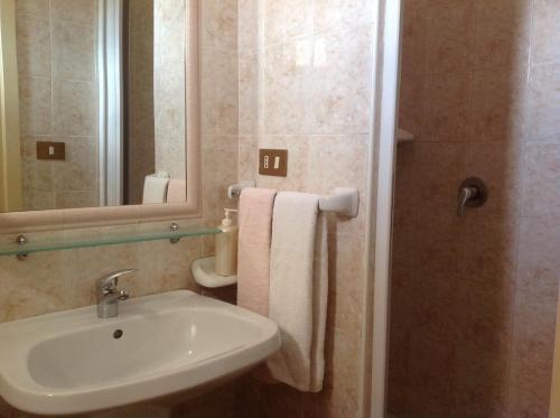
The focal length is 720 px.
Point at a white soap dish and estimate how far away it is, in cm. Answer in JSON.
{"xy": [210, 273], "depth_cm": 176.4}
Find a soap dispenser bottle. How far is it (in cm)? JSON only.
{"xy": [226, 245], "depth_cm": 174.6}
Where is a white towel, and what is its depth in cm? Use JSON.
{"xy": [299, 290], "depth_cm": 160.2}
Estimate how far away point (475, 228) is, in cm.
202.1
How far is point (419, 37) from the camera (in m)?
2.093
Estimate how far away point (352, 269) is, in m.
1.629
